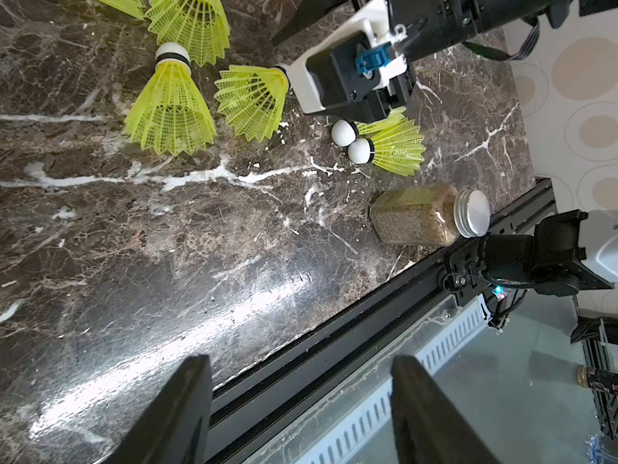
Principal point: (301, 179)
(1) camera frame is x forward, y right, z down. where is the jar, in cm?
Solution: (32.6, 12.6, 3.0)
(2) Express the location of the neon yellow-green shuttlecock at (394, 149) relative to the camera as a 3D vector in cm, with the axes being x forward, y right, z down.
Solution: (36.8, 10.6, -3.5)
